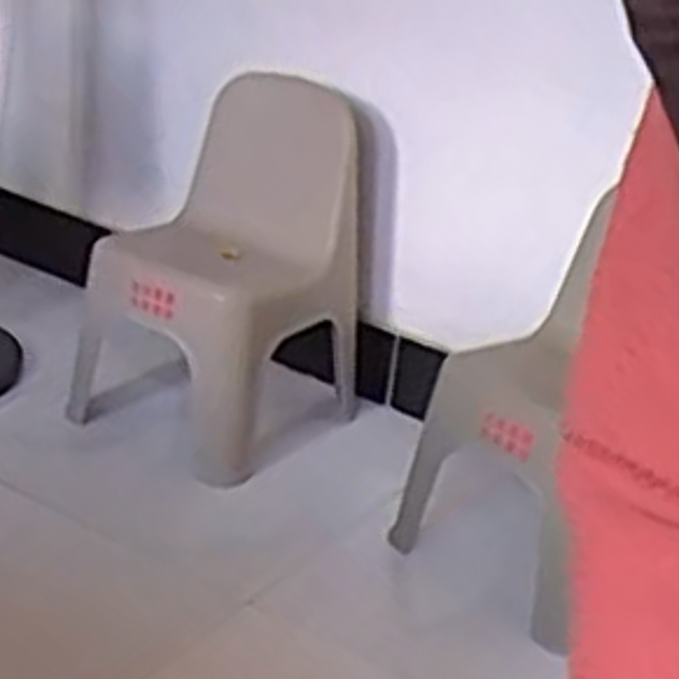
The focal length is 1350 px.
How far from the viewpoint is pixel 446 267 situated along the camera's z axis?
7.209 feet

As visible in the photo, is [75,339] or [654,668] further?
[75,339]

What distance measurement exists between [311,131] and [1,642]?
84.4cm

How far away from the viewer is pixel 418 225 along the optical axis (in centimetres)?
212.3

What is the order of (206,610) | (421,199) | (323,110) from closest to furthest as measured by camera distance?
1. (206,610)
2. (323,110)
3. (421,199)

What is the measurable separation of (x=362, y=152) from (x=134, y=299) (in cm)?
42.3

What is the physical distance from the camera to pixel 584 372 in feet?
1.179

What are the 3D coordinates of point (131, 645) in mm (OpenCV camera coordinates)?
(-238, 350, 1531)

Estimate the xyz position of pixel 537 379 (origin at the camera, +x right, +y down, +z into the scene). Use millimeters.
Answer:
(251, 51, 1710)

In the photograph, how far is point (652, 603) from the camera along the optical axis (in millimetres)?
341

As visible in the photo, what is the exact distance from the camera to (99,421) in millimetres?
1978

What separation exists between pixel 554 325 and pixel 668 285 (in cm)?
140.3

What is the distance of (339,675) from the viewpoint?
1624mm

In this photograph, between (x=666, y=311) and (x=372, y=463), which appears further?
(x=372, y=463)

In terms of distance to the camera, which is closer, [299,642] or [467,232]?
[299,642]

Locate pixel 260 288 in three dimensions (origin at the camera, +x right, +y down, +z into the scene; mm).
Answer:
(-109, -70, 1865)

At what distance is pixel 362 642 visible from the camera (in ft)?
5.423

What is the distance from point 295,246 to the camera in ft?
6.305

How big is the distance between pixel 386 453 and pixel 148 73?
2.483 ft

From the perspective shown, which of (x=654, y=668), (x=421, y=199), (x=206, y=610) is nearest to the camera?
(x=654, y=668)

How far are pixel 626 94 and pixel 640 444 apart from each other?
2.564 m

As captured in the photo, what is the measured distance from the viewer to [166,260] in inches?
73.60

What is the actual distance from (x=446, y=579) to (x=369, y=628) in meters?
0.133
